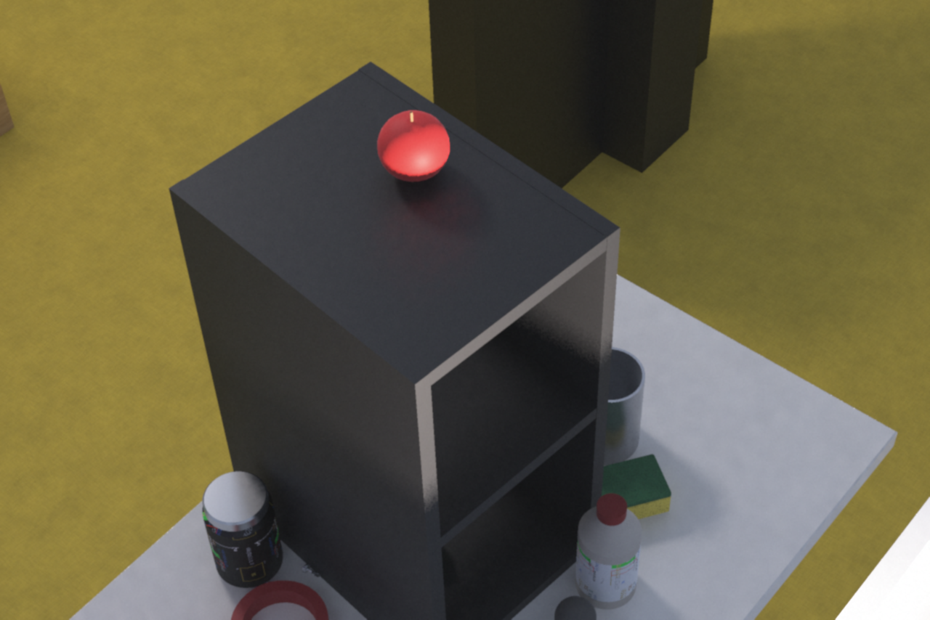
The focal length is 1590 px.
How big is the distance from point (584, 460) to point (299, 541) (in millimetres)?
318

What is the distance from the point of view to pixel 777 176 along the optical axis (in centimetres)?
304.4

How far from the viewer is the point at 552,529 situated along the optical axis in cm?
169.5

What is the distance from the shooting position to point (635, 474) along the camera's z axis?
5.631 ft

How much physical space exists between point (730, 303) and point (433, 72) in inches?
26.67

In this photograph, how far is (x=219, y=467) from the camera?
2618 millimetres

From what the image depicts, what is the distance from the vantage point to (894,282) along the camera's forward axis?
112.40 inches

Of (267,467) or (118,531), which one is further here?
(118,531)

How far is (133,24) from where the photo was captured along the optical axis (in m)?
3.402

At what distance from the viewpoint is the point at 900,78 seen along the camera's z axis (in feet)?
10.574

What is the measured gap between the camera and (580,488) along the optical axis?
1627 mm

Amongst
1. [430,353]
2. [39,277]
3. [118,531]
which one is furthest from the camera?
[39,277]

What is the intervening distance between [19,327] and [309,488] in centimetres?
144.5

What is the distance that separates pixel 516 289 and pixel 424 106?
240 millimetres

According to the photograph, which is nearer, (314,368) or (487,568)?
(314,368)

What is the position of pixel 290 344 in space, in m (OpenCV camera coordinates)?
(-0.152, 0.030, 1.378)

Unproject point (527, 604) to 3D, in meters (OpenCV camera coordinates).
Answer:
(0.065, 0.307, 1.651)
